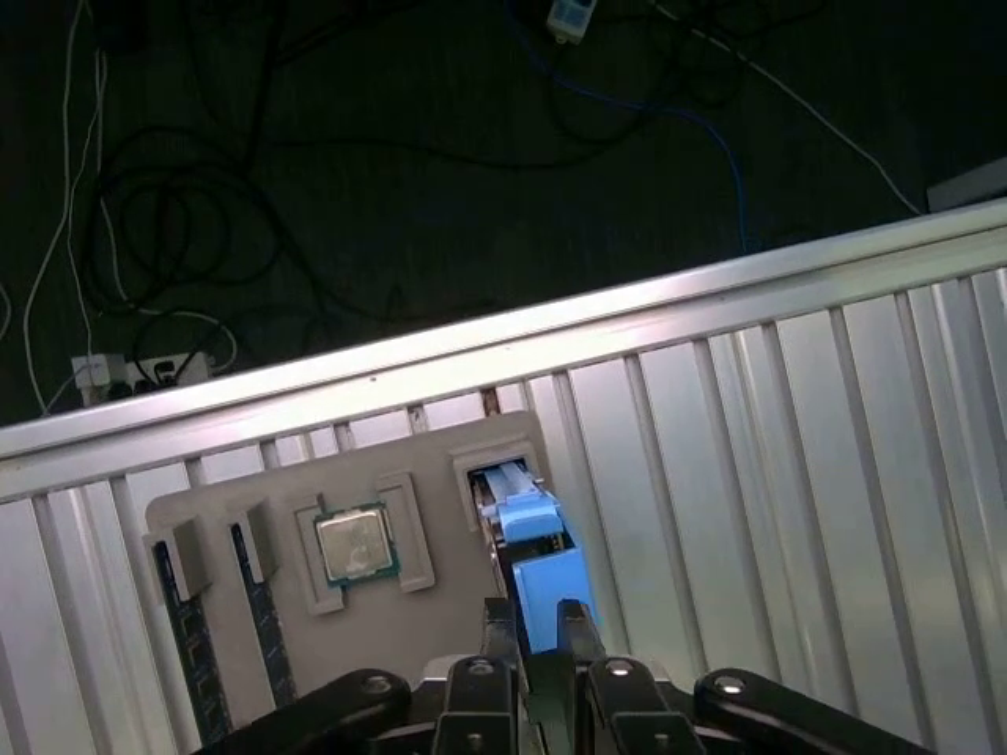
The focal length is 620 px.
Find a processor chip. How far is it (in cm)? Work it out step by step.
Pixel: (357, 551)
Endpoints: (322, 551), (389, 537)
Apparent size = sqrt((389 - 322)^2 + (551 - 537)^2) = 68 px
Real size ≈ 3.4 cm
Depth = focal length * real size / apparent size = 620 * 3.4 / 68 = 31.0 cm
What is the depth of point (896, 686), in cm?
35.2
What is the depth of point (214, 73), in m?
1.135
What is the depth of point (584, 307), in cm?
33.6
